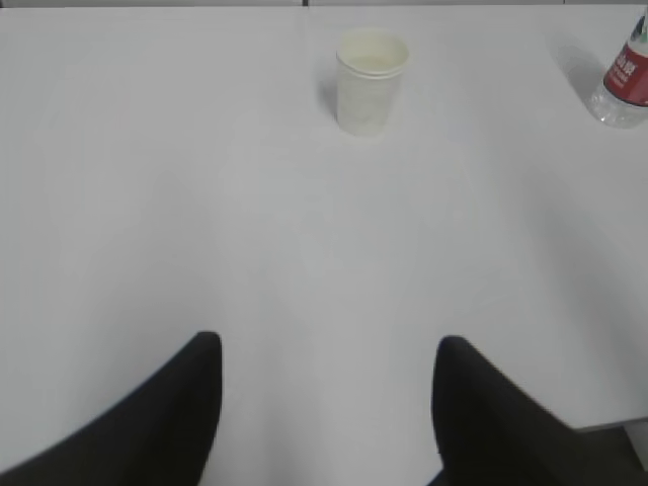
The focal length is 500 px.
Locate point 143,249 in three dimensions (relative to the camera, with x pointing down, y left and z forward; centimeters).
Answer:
(1.9, 15.1, 41.6)

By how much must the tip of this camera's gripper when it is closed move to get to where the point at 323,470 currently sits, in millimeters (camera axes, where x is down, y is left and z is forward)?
(125, 3, 201)

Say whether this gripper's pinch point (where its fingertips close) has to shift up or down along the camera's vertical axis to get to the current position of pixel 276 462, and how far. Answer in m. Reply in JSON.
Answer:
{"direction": "down", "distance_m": 0.120}

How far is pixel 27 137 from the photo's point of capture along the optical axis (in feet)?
1.60

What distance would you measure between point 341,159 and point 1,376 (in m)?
0.33

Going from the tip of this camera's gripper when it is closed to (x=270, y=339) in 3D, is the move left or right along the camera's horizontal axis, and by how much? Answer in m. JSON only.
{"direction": "left", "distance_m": 0.042}

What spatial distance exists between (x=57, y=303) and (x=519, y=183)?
1.391ft

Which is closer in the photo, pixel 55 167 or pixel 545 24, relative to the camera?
pixel 55 167

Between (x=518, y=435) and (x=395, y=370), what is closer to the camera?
(x=518, y=435)

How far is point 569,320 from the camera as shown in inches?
15.83

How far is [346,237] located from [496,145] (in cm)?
20.7

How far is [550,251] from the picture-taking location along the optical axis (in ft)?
1.46

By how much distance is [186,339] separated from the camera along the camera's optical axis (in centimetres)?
37.0

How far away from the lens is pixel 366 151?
0.51 m

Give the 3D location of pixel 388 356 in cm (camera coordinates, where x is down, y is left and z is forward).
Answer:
(9.7, -4.8, 37.3)

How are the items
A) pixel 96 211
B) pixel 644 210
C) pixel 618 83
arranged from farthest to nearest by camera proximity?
pixel 618 83
pixel 644 210
pixel 96 211

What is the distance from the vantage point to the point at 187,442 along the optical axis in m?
0.09

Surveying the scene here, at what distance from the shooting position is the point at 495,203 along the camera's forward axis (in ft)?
1.56

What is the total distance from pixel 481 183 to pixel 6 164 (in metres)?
0.45

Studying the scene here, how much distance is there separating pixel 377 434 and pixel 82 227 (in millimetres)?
292

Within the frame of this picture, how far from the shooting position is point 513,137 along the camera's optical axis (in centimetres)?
53.7

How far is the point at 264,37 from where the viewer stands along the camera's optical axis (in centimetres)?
62.1

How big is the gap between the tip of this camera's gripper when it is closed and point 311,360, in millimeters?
255

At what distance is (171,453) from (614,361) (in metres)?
0.39

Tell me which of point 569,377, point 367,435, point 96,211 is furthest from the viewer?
point 96,211

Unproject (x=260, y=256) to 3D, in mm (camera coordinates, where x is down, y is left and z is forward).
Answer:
(26, 54, 420)

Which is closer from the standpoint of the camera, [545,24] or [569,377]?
[569,377]
